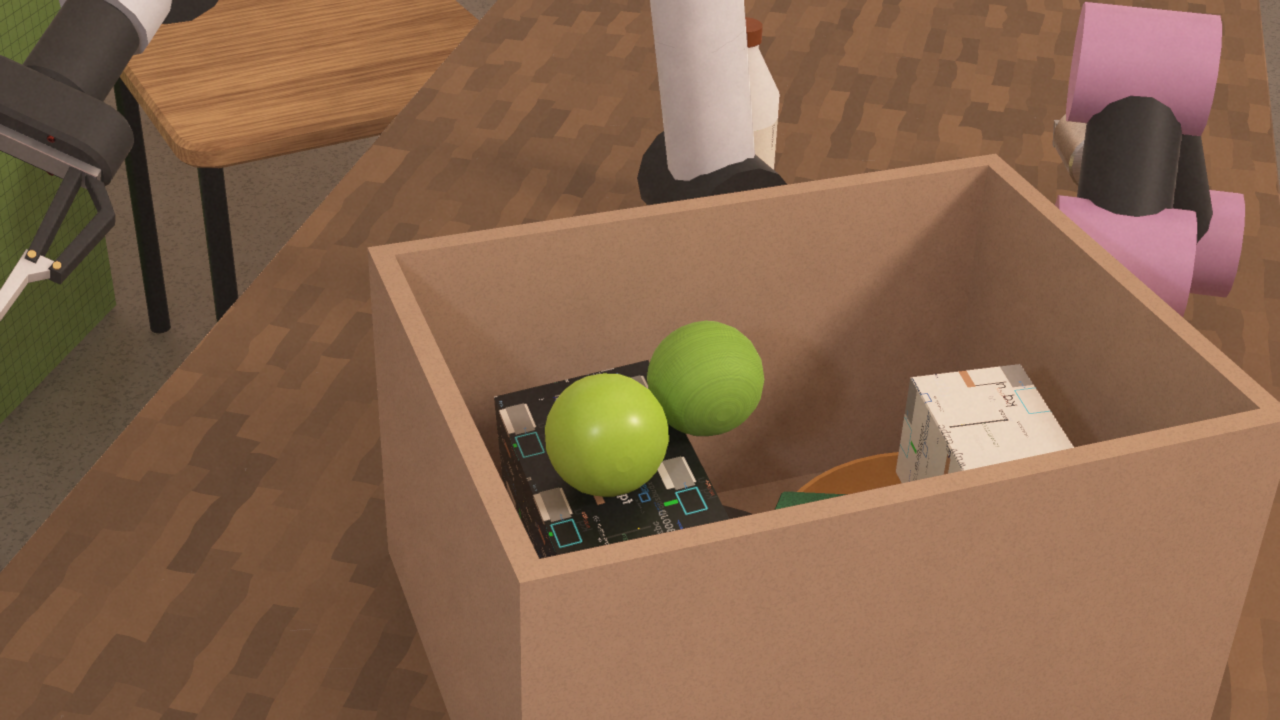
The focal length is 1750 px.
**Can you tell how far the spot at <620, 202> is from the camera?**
58.7 inches.

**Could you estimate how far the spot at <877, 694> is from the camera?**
34.1 inches.

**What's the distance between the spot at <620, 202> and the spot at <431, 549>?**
23.7 inches.

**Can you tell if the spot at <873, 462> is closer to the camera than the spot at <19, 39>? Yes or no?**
Yes.

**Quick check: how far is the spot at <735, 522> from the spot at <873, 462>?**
11.9 inches.

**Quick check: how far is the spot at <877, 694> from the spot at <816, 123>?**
33.7 inches.

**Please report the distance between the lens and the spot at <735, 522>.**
30.8 inches.

